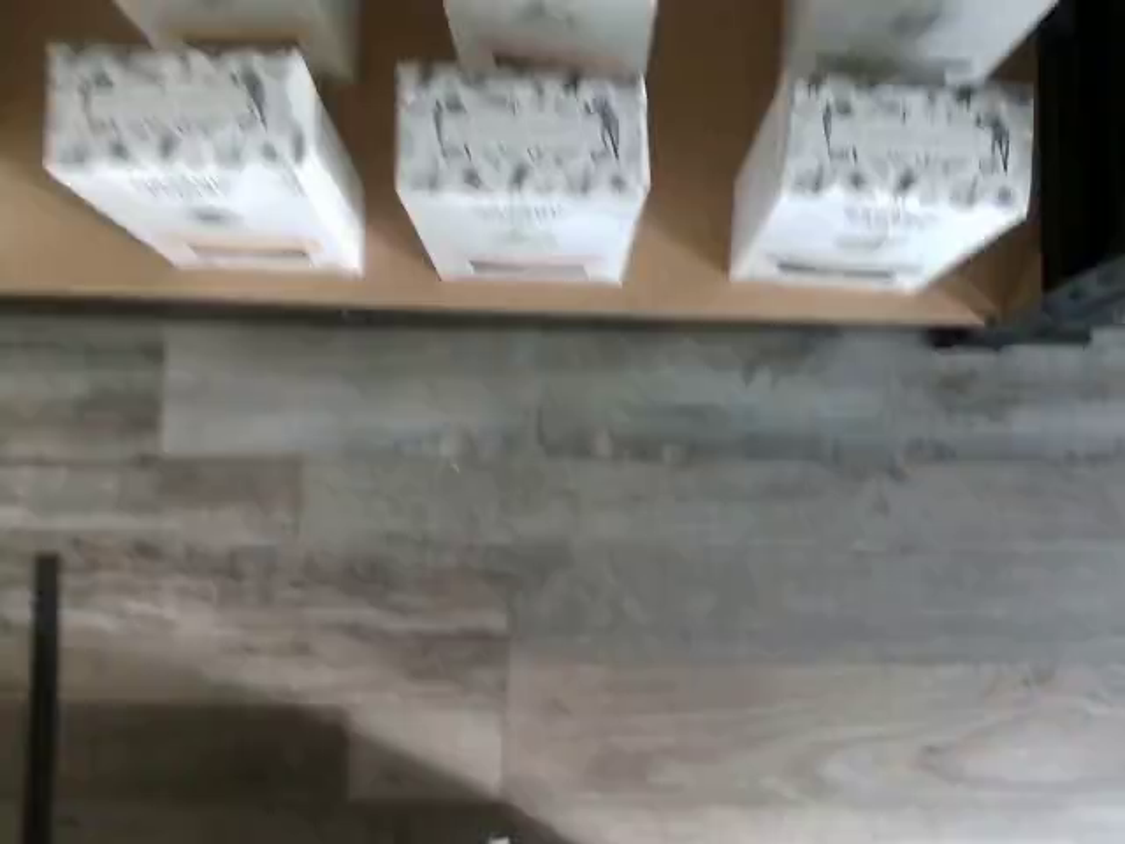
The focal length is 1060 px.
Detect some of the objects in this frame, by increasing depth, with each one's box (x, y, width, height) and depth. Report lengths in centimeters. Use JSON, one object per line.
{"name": "white patterned box", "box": [44, 46, 322, 228], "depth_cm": 50.8}
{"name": "white patterned box", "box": [731, 76, 303, 216], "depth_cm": 51.2}
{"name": "white patterned box", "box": [396, 65, 254, 218], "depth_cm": 51.3}

